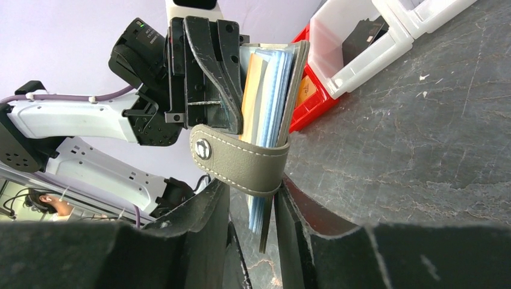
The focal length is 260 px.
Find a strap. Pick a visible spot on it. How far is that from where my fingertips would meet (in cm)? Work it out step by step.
Where the fingertips would meet: pixel (251, 174), depth ≈ 15.0 cm
Strap: pixel (245, 165), depth ≈ 10.8 cm
Forward = object depth - fingertip depth = 10.8 - 15.0 = -4.2 cm
Right of the fingertips ≈ -0.2 cm
Down from the fingertips ≈ -0.9 cm
Total distance = √(forward² + right² + down²) = √((-4.2)² + (-0.2)² + (-0.9)²) = 4.3 cm
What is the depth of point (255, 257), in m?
0.404
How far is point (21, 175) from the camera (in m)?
0.696
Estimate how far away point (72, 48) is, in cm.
68.3
